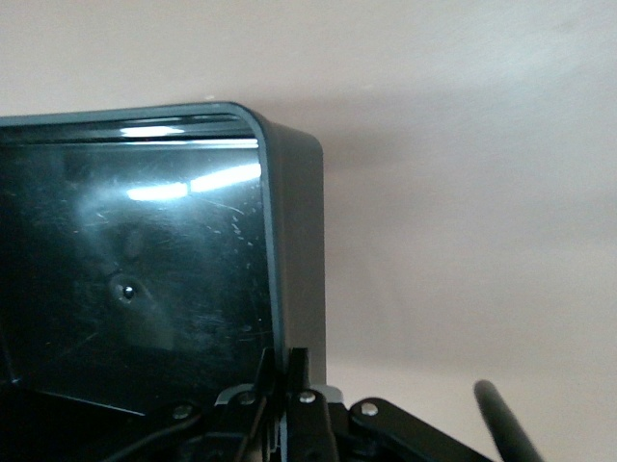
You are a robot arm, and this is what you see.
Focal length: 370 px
Along the viewing direction, how far away is point (473, 382)? -> Somewhere near 37.0 cm.
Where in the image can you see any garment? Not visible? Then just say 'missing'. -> missing
Depth of point (286, 373) from the viewer? -> Somewhere near 14.3 cm.
Tell me how far into the scene the box wall at (295, 242) sits, measured from the camera. Not visible? Then just say 'missing'. -> Close to 15.6 cm.
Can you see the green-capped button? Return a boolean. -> false
